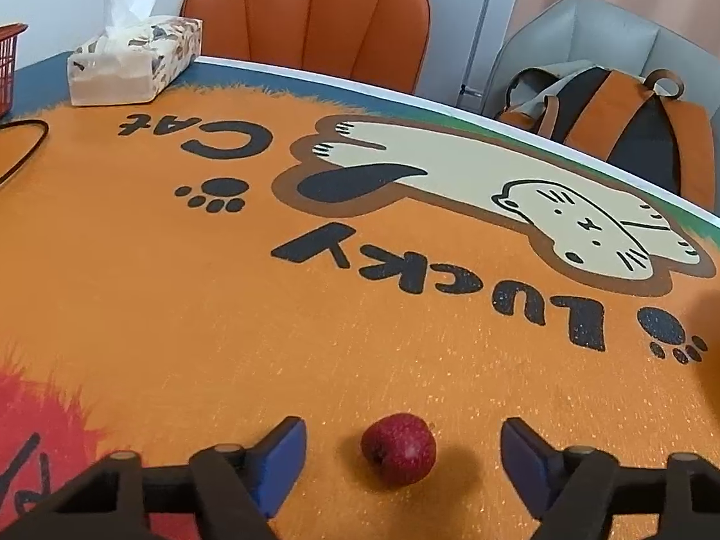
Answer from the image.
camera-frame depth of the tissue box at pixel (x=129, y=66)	31.0 cm
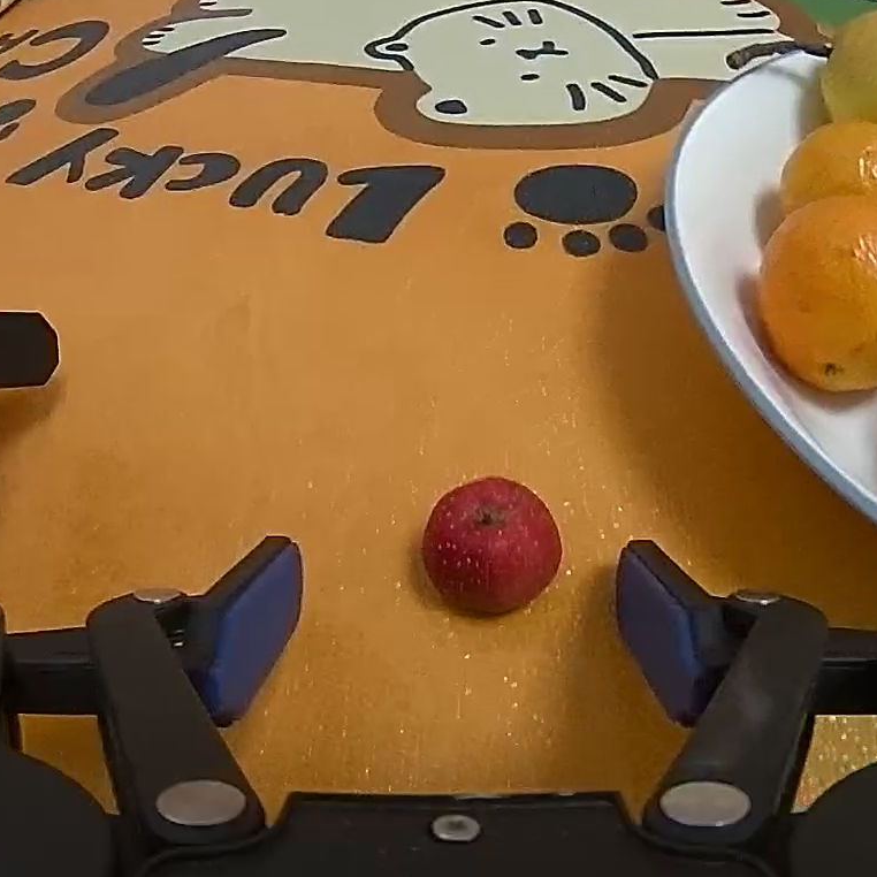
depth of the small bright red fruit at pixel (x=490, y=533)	15.6 cm
